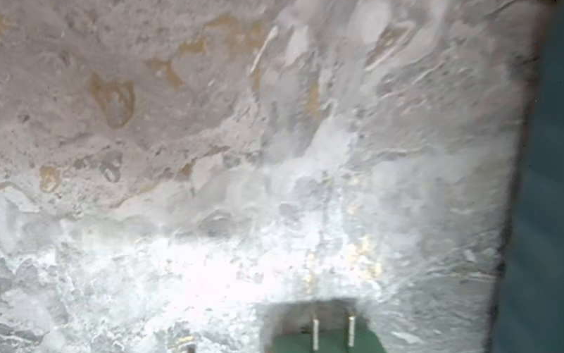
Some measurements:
Query: Is pixel (494, 65) less than 30 cm away from where the picture was taken? Reply YES or NO.
Result: YES.
Query: Distance from pixel (65, 281) to pixel (174, 237)?
Result: 4 cm.
Query: How far is pixel (3, 169) located from pixel (181, 268)?
Result: 7 cm.
